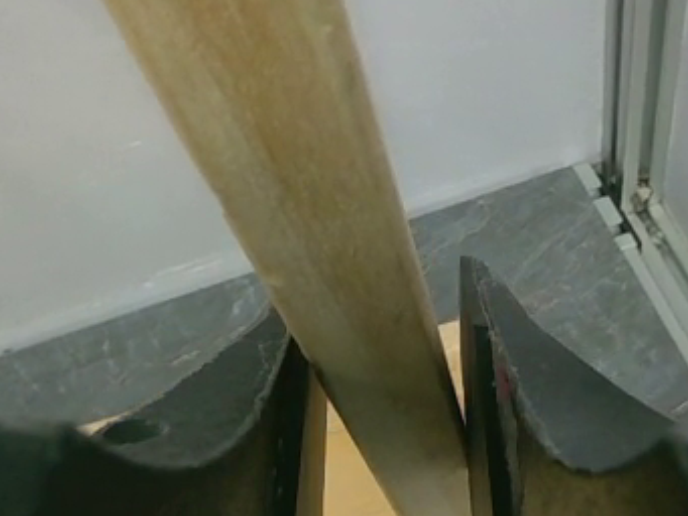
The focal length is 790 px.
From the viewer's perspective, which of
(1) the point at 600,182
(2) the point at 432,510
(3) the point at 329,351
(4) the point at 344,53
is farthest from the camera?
(1) the point at 600,182

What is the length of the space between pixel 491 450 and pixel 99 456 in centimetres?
6.2

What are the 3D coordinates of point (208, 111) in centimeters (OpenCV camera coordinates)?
(-1.2, -1.3, 7.1)

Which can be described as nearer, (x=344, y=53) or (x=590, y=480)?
(x=590, y=480)

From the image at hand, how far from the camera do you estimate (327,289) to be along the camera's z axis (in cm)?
9.1

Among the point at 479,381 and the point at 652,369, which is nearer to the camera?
the point at 479,381

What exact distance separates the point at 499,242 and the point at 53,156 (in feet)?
0.795

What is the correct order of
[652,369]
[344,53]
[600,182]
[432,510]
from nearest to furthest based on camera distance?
[344,53] < [432,510] < [652,369] < [600,182]

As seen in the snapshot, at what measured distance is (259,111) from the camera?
0.233ft

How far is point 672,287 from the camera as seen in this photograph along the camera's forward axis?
1.490 ft

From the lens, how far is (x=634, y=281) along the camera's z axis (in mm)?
417

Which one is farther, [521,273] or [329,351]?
[521,273]

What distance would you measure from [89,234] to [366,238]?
0.388 metres

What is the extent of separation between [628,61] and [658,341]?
0.484ft

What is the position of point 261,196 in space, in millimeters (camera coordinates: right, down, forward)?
(-8, -6, 79)

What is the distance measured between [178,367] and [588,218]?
24.6cm

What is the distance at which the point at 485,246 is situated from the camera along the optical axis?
0.453m

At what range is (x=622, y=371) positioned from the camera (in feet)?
1.284

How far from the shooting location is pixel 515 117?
1.454 feet

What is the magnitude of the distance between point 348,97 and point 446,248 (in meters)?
0.391

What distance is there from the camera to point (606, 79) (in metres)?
0.429

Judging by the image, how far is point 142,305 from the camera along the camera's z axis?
485 mm

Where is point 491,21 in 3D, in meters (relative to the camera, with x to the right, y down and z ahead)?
(0.075, -0.120, 0.386)
